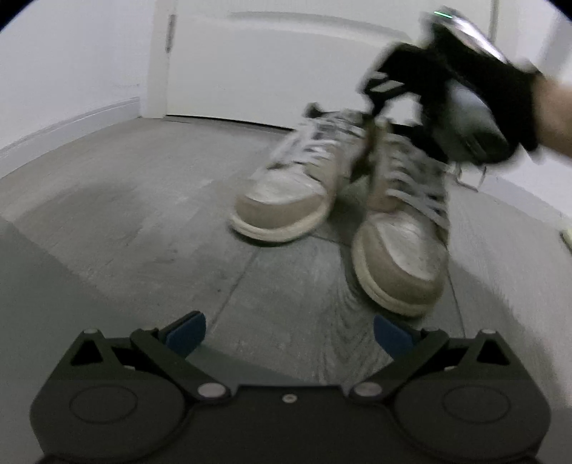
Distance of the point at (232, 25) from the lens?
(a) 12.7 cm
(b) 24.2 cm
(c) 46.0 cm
c

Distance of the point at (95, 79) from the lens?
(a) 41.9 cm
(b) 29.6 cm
a

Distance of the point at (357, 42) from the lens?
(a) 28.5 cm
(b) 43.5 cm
b

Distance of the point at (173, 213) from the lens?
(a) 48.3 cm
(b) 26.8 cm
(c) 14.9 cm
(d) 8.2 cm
b

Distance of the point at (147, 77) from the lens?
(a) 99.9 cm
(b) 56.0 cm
b

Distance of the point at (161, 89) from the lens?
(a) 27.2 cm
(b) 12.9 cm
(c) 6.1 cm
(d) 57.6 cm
d

